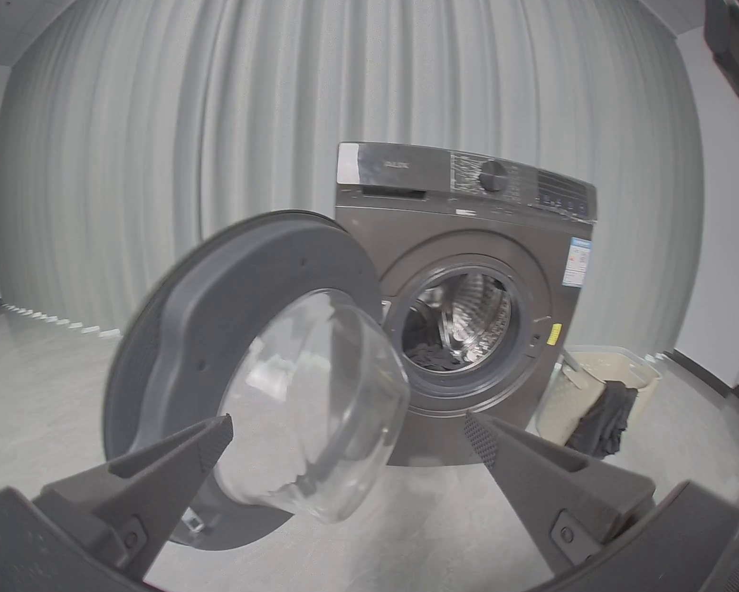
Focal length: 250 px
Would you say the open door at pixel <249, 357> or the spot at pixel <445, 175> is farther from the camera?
The spot at pixel <445, 175> is the farther one.
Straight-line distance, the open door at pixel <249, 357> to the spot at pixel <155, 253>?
Estimated: 119.5 centimetres.
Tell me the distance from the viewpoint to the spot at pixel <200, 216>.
Its depth is about 89.0 centimetres.
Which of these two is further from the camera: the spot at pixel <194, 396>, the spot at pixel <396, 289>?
The spot at pixel <396, 289> is the farther one.
